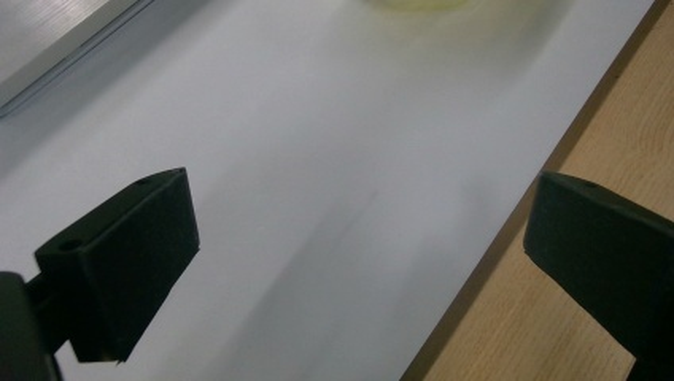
Question: Is the spot at pixel (32, 40) more distant from the camera than 8 cm?
Answer: Yes

Question: Tell me if the bare wooden strip @ (558, 334) is beyond 29 cm from the camera.
Answer: No

Question: how much further is the spot at pixel (186, 89) than the spot at pixel (228, 169) from the cam
Use cm.
Answer: 2.8

Question: What's the distance to the spot at pixel (571, 96) from the camera position? Use cm.
Answer: 14.2

Question: Distance from the spot at pixel (186, 89) to the spot at pixel (32, 40)? Use cm.
Answer: 10.8

Question: The spot at pixel (212, 135) or the spot at pixel (374, 183): which one is nearer the camera?
Answer: spot at pixel (374, 183)

Question: the depth at the spot at pixel (301, 188)? Use cm.
Answer: 14.4

